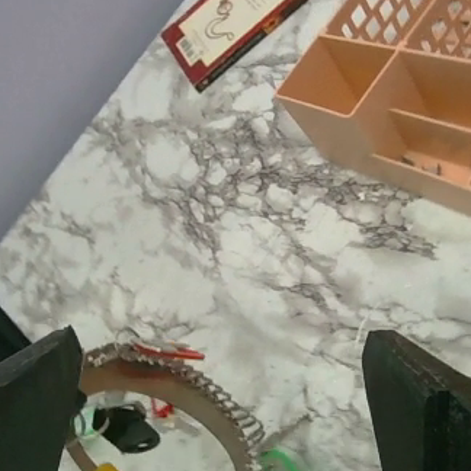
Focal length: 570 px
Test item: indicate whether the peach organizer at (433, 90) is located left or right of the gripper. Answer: right
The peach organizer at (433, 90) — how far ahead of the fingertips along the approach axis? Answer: 11.1 in
